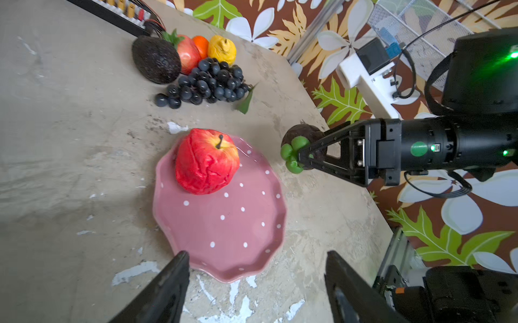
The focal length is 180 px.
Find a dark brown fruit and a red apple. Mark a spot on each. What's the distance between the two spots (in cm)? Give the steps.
Dark brown fruit: pixel (304, 133), depth ~ 23.9 cm
Red apple: pixel (205, 161), depth ~ 18.8 cm
Offset across the image ~ 12.0 cm
Depth offset = 23.9 - 18.8 = 5.1 cm
Total distance = sqrt(offset across the image**2 + depth offset**2) = sqrt(12.0**2 + 5.1**2) = 13.0 cm
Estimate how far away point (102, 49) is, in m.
0.263
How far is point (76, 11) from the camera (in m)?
0.268
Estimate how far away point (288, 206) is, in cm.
33.7
